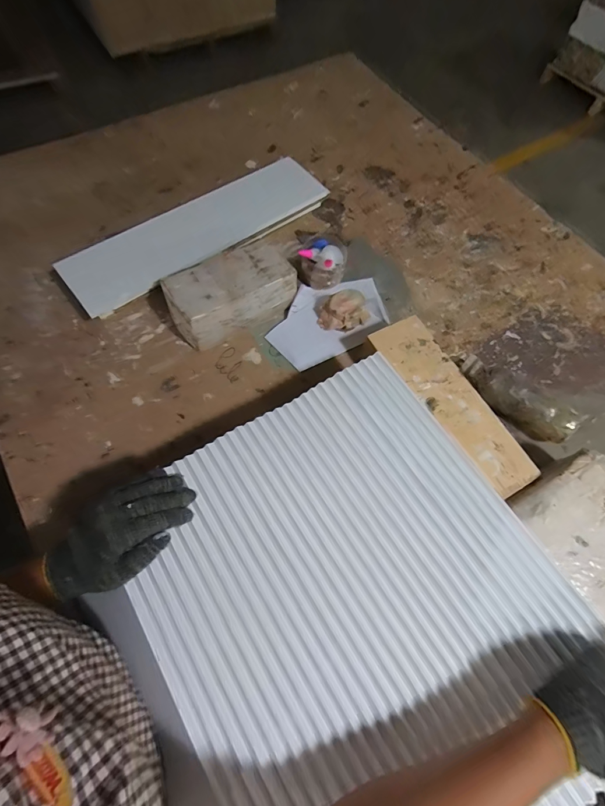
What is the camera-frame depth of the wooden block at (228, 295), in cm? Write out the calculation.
Edge pixels: (172, 321), (293, 267)
True span across the view ≈ 25.1 cm
Span in the image = √((293 - 172)² + (321 - 267)²) = 133 px
Focal length ≈ 350 px
Depth = focal length × true span / span in the image = 350 × 25.1 / 133 = 66.1 cm
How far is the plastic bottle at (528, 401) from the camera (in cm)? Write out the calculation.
Edge pixels: (457, 362), (579, 427)
True span across the view ≈ 25.1 cm
Span in the image = √((579 - 457)² + (427 - 362)²) = 138 px
Depth = focal length × true span / span in the image = 350 × 25.1 / 138 = 63.7 cm
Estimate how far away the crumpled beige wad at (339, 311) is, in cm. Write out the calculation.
Edge pixels: (316, 313), (370, 313)
True span across the view ≈ 10.5 cm
Span in the image = 370 - 316 = 54 px
Depth = focal length × true span / span in the image = 350 × 10.5 / 54 = 68.1 cm
